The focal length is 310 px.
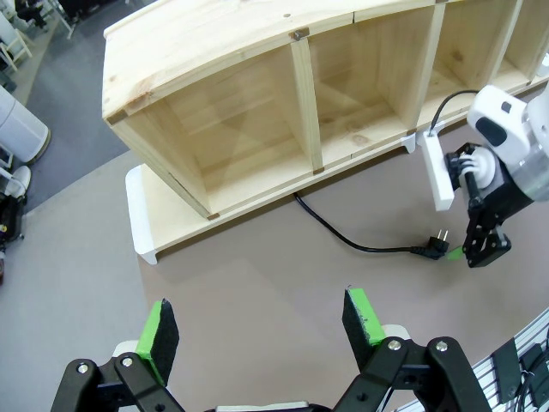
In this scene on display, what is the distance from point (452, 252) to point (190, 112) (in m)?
0.507

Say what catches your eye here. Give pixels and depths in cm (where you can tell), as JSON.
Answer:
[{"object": "cable", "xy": [343, 236]}, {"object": "plug", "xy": [435, 245], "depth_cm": 45.2}]

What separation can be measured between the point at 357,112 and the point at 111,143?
2039mm

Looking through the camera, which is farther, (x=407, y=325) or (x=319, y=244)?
(x=319, y=244)

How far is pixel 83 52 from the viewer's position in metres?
2.750

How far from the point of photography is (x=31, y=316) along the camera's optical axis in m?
1.624

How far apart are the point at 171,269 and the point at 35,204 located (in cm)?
224.8

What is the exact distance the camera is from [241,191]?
1.695 ft

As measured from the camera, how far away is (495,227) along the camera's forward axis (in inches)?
11.54

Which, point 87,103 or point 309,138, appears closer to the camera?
point 309,138

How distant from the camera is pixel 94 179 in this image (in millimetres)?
1928

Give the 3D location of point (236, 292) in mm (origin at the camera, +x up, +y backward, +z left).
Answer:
(-139, -514, 64)

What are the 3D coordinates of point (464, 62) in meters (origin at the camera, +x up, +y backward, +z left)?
(0.288, -0.476, -0.369)

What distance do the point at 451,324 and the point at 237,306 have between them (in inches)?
14.16

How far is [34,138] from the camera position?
2048 mm

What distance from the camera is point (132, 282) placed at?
1.590 metres

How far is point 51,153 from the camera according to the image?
2.163 m
